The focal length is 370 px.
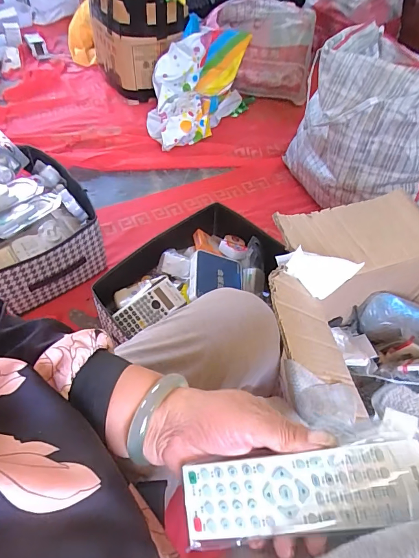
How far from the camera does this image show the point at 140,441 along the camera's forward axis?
28.4cm

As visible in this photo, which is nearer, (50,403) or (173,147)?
(50,403)

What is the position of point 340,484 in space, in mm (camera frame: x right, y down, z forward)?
(82, 130, 235)

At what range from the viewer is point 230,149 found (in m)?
1.44

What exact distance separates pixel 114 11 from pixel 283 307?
1.75 m

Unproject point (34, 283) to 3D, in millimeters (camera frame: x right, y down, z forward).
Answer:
(-426, 12, 863)

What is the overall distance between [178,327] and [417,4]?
2138 millimetres

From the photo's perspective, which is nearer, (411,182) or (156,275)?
(156,275)

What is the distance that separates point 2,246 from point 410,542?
92.9cm

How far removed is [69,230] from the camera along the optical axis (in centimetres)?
90.5

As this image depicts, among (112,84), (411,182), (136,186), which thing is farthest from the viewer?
(112,84)

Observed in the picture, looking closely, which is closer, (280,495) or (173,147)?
(280,495)

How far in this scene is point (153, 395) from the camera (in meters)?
0.29

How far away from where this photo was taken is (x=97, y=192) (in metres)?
1.27

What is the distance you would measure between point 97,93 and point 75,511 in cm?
178.4

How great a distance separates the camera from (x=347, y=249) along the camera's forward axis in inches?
25.60

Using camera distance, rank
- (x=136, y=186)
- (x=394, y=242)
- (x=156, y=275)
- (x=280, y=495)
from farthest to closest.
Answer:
(x=136, y=186) → (x=156, y=275) → (x=394, y=242) → (x=280, y=495)

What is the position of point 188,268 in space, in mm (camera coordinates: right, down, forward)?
(-49, -24, 841)

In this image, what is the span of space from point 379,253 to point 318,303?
7.58 inches

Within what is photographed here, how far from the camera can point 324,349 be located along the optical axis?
0.48 m

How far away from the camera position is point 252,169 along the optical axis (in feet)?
4.50

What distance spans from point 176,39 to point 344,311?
1.29 metres

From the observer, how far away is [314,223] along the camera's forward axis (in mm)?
673
